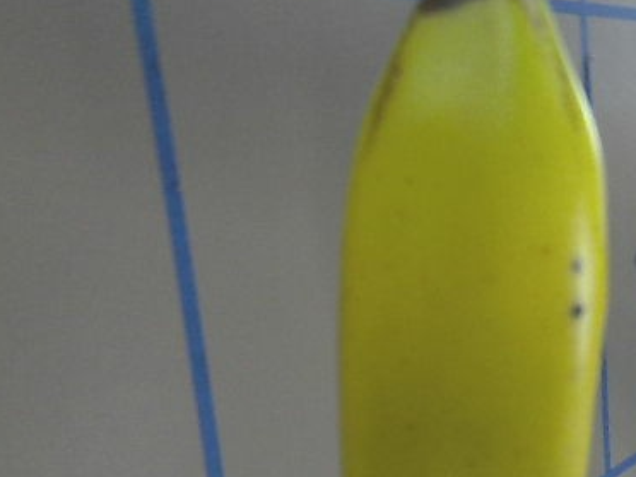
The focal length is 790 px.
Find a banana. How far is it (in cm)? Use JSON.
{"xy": [476, 265], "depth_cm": 11.5}
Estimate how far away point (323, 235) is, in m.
0.456
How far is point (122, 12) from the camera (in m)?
0.362
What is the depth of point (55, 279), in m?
0.347
